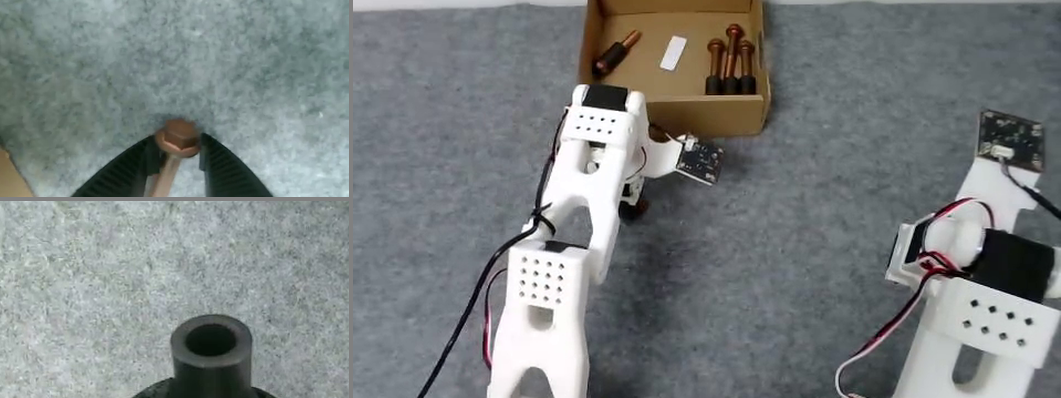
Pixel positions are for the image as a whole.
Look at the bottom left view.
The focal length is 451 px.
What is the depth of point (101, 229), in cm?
24.6
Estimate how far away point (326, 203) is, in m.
0.24
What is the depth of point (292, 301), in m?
0.25
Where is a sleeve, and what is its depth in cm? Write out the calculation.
Location: (211, 384)
Endpoints: (175, 389), (252, 389)
Size in the image = 252 - 175 = 77 px
Real size: about 2.0 cm
Depth = focal length * real size / size in the image = 451 * 2.0 / 77 = 11.7 cm
